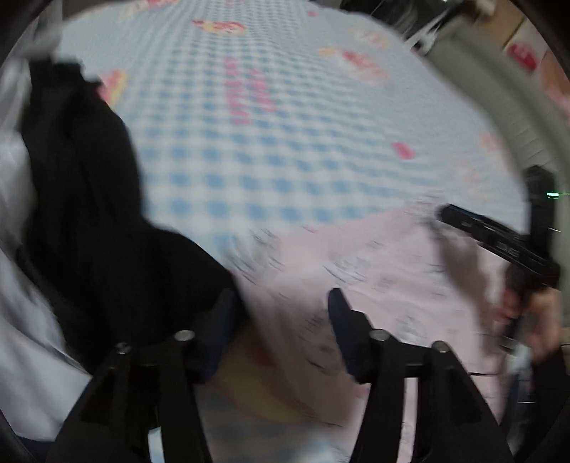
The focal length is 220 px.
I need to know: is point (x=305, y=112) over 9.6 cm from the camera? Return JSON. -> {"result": true}
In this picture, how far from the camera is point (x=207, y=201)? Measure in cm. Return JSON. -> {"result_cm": 13.1}
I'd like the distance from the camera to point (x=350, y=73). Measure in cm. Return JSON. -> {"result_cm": 28.6}
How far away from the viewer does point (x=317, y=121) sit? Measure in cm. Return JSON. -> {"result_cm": 20.0}
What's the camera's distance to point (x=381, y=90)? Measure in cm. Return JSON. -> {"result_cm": 30.1}
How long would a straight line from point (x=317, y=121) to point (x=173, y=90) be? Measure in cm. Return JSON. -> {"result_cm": 15.1}
